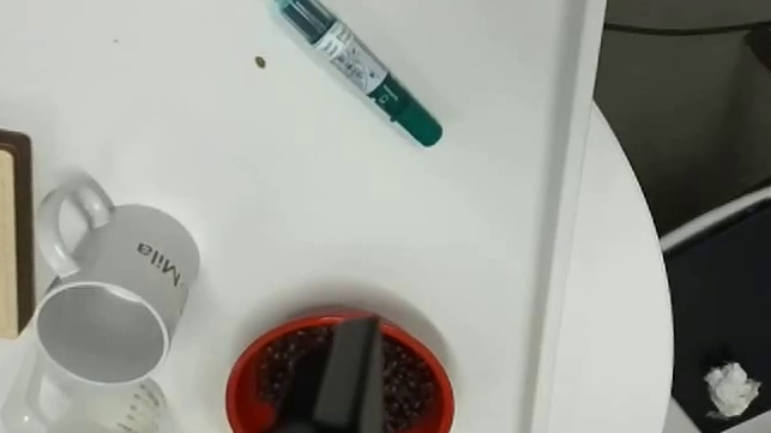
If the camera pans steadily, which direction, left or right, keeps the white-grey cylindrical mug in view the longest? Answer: left
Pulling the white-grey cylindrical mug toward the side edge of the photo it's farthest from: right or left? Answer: right
